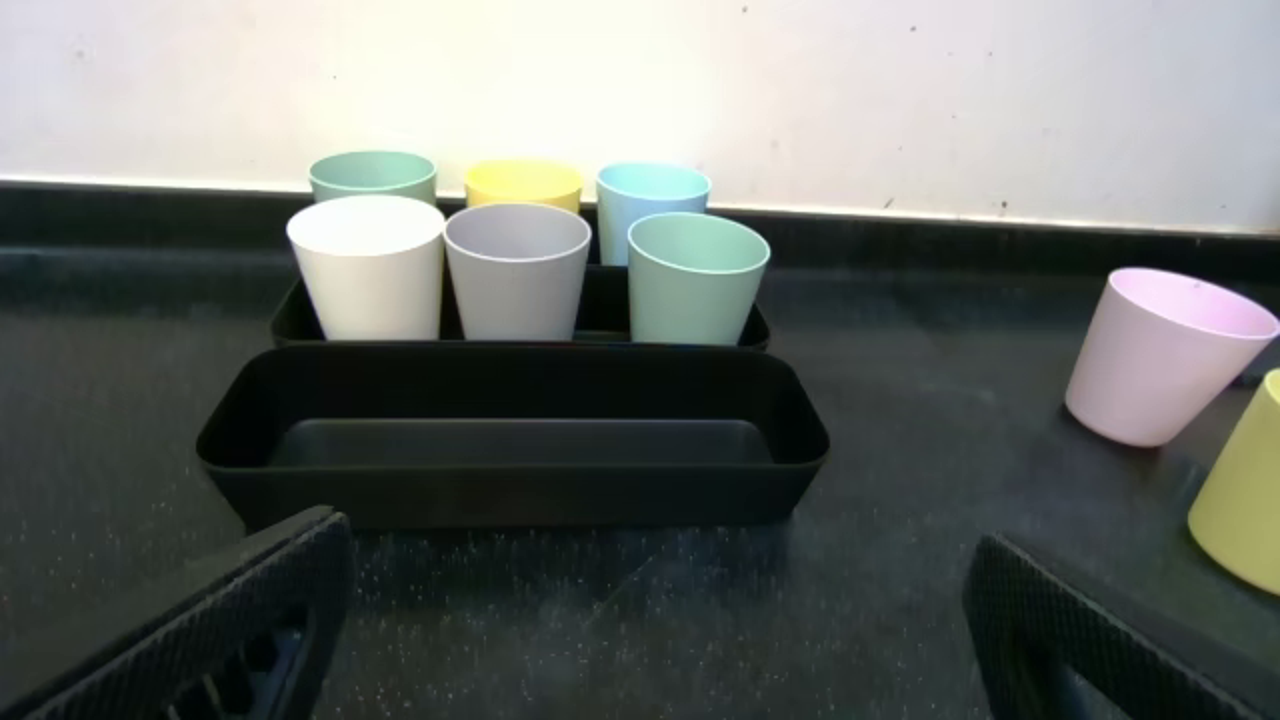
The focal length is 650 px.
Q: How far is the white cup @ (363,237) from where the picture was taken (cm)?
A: 35.1
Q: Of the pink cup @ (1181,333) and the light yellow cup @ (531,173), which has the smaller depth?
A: pink cup
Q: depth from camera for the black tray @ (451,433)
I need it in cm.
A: 32.7
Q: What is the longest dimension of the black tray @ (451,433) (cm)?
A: 26.0
